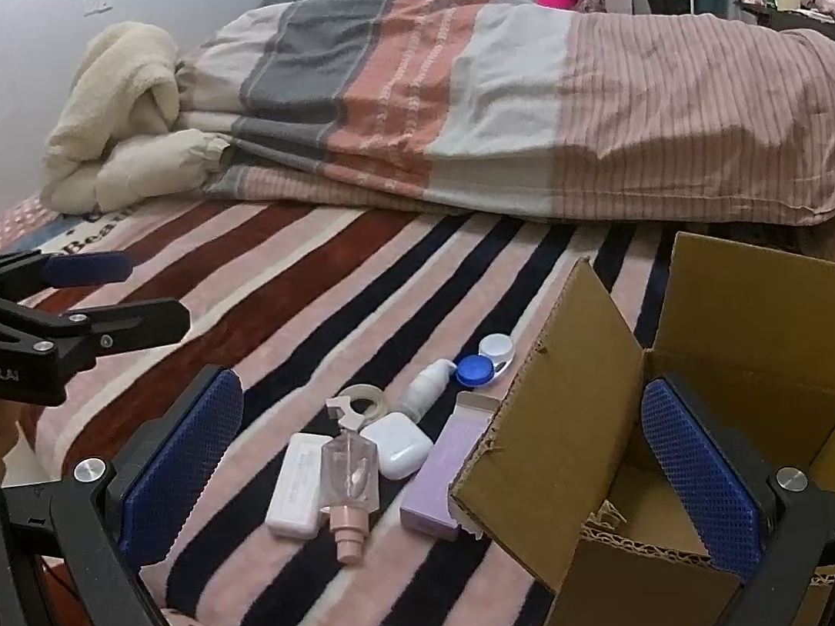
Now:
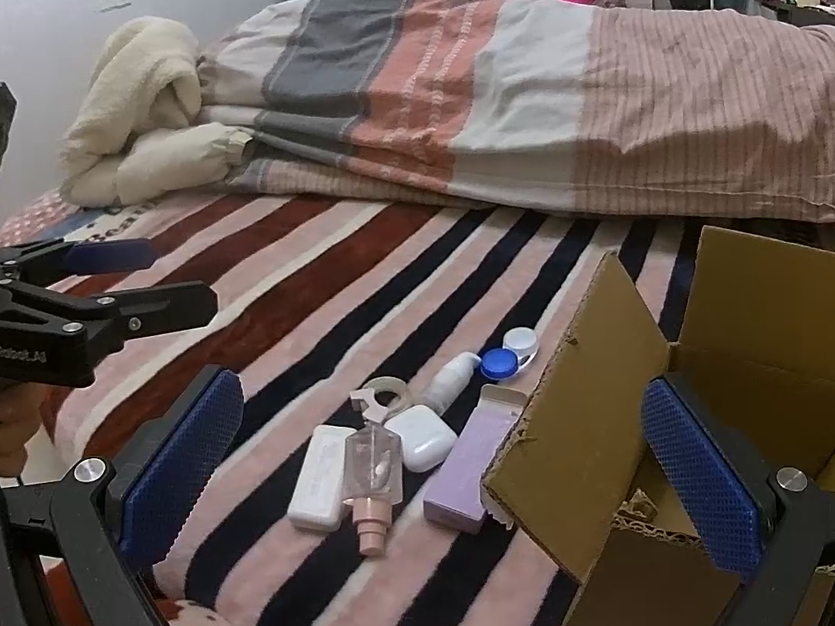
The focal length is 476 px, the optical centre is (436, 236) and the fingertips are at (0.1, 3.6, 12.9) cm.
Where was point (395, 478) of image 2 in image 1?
[372, 486]
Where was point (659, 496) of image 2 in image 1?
[635, 505]
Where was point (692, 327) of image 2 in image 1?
[667, 333]
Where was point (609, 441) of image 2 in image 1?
[583, 449]
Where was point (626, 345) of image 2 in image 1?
[599, 352]
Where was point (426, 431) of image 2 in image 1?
[403, 439]
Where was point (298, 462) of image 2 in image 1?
[276, 470]
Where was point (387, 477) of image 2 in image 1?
[363, 485]
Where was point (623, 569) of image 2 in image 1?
[595, 579]
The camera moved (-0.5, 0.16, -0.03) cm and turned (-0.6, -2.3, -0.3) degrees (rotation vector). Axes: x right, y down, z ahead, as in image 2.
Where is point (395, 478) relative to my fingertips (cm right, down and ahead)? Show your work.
In image 1: (372, 486)
Lens distortion: too large to triangulate
Estimated depth ≈ 28.4 cm
Right of the camera ≈ -2.7 cm
Down from the camera ≈ 15.9 cm
From the fingertips = (right, down, depth) - fingertips = (-2.7, 15.9, 28.4) - (0.1, 3.6, 12.9) = (-2.8, 12.3, 15.5) cm
Between the fingers? no
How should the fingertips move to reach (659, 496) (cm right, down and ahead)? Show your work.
In image 1: (635, 505)
Lens distortion: too large to triangulate
Estimated depth ≈ 24.0 cm
Right of the camera ≈ 13.9 cm
Down from the camera ≈ 16.2 cm
From the fingertips = (right, down, depth) - fingertips = (13.9, 16.2, 24.0) - (0.1, 3.6, 12.9) = (13.8, 12.6, 11.1) cm
Between the fingers? no
